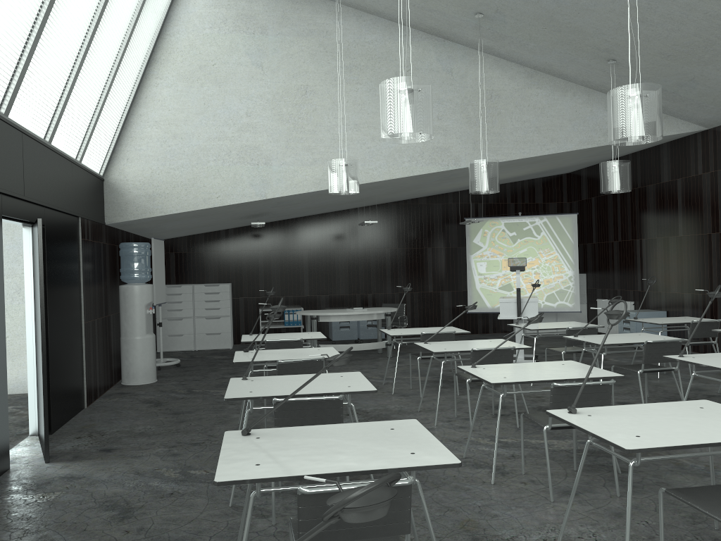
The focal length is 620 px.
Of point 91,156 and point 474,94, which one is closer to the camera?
point 91,156

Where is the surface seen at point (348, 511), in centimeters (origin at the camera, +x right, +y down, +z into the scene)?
(-2, 39, 101)

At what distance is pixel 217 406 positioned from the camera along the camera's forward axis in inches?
252

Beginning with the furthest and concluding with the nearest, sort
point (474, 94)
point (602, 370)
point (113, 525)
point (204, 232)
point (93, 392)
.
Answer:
1. point (204, 232)
2. point (474, 94)
3. point (93, 392)
4. point (602, 370)
5. point (113, 525)

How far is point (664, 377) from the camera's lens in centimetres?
742

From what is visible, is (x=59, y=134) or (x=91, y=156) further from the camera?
(x=91, y=156)

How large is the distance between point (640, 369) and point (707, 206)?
14.8 feet

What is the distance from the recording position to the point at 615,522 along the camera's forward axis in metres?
3.35

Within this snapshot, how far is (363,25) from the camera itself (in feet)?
26.8

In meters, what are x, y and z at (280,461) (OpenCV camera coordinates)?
(-0.31, 0.73, 2.40)

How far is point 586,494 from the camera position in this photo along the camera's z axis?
3759 mm

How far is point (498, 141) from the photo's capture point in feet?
27.6

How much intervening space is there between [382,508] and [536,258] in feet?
35.9

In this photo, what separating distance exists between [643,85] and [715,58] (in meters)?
3.58

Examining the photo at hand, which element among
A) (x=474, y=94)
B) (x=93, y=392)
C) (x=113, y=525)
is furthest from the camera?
(x=474, y=94)

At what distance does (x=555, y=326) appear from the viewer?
725 cm

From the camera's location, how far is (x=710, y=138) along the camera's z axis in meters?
8.92

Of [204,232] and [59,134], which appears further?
[204,232]

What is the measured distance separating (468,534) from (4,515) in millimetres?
2666

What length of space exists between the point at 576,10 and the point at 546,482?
17.1 ft

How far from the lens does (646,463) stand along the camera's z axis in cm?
429

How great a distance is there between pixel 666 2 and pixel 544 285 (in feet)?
19.6

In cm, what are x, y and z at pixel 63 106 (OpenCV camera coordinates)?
(-264, -146, 556)
